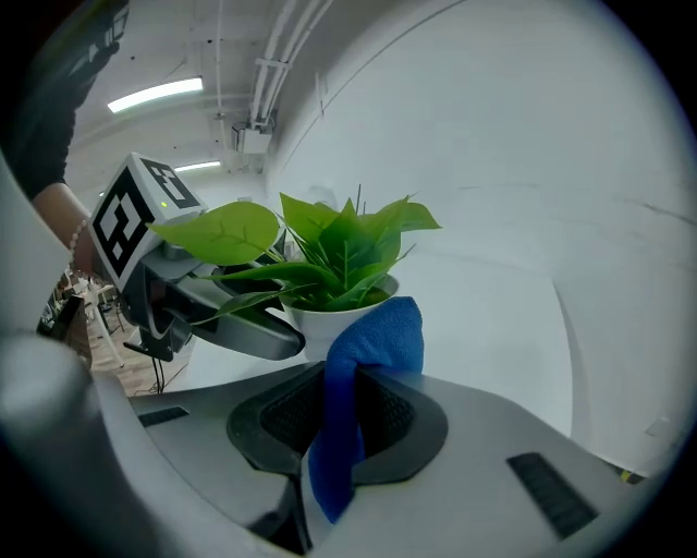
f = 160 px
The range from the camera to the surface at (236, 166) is 3.77 m.
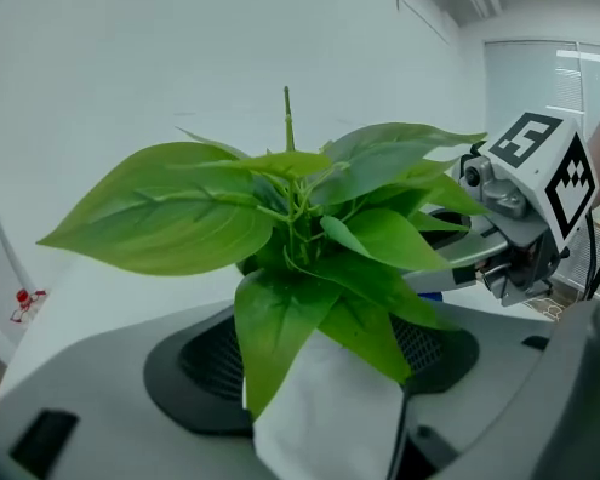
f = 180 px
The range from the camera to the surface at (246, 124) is 0.66 m.
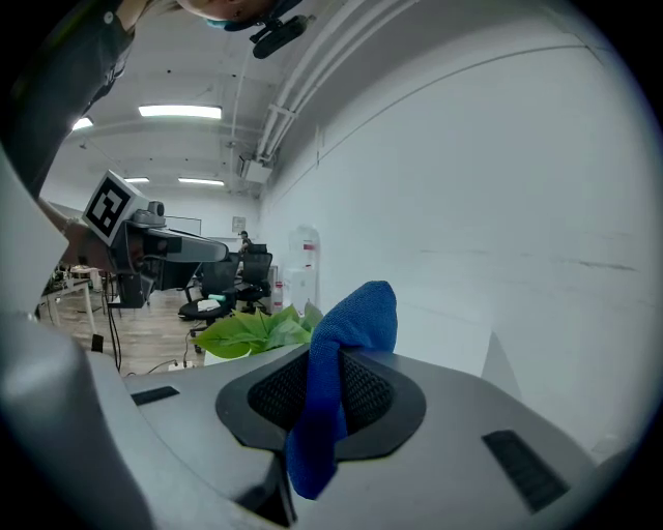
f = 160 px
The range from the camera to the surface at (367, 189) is 1.12 m.
